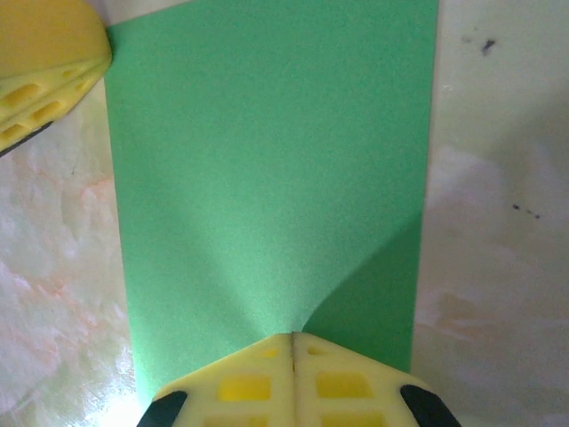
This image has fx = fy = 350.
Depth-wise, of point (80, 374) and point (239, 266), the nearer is point (239, 266).
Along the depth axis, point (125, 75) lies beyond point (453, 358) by 3.2 cm.
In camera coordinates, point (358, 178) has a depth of 7.4 cm.
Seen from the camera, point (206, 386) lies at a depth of 6.6 cm.
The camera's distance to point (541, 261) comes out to 6.1 cm.
